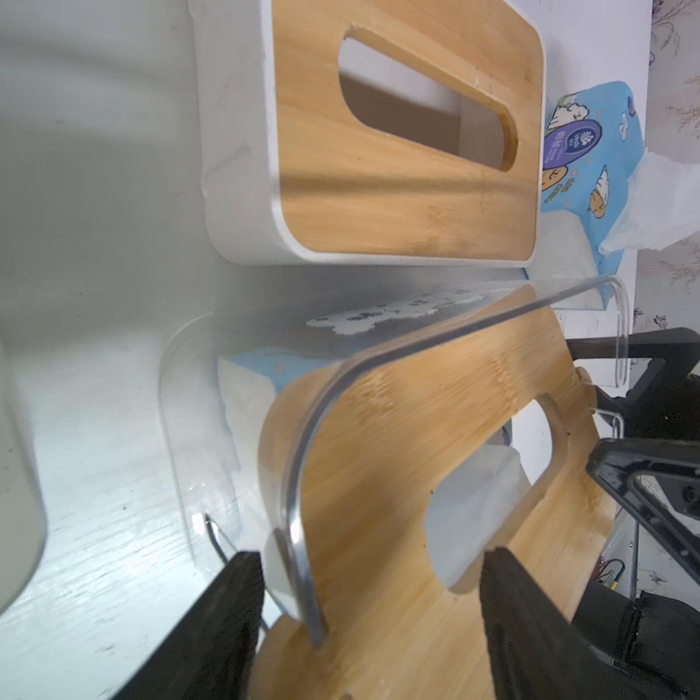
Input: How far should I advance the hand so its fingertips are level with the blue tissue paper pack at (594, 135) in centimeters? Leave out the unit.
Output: 26.2
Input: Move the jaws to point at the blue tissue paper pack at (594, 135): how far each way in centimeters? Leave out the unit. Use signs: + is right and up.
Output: (16.2, 8.7)
